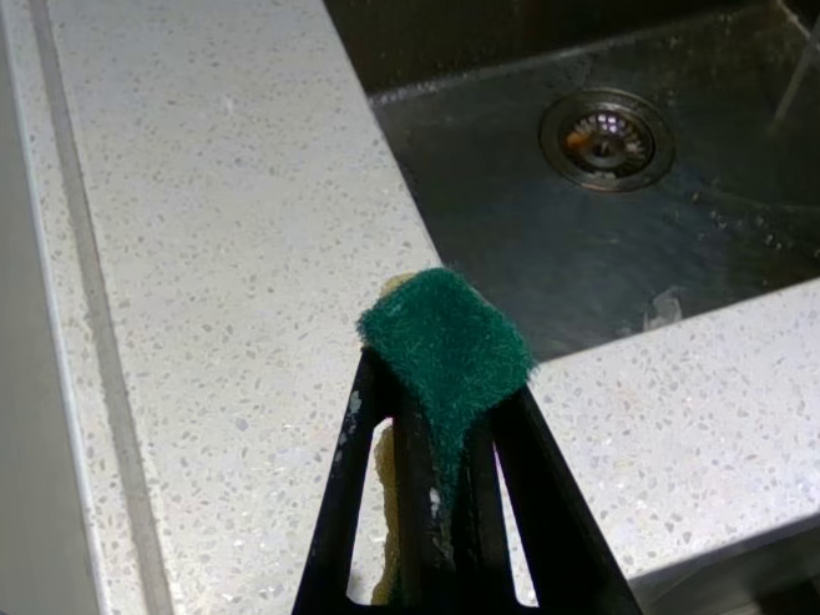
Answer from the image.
Q1. width of the sink drain @ x=603, y=127?
A1. Maybe 0.116 m.

Q2. Where along the depth axis is the sink drain @ x=603, y=127, counting from the camera?
A2. 0.723 m, roughly.

